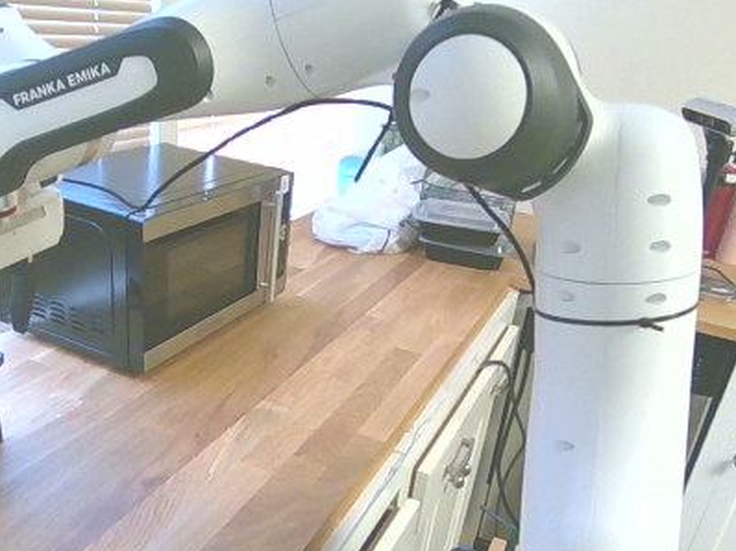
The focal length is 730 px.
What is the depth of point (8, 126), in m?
0.535
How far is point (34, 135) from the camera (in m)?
0.535
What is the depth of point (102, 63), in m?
0.502
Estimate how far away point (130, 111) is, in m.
0.513
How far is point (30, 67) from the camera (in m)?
0.519
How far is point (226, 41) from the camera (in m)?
0.501
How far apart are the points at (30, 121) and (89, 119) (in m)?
0.048
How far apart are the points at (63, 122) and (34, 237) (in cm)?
29.6
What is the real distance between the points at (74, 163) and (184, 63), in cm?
19.4
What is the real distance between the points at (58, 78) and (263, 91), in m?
0.144
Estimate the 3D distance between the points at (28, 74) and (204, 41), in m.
0.130
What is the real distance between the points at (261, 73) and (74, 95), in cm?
13.3
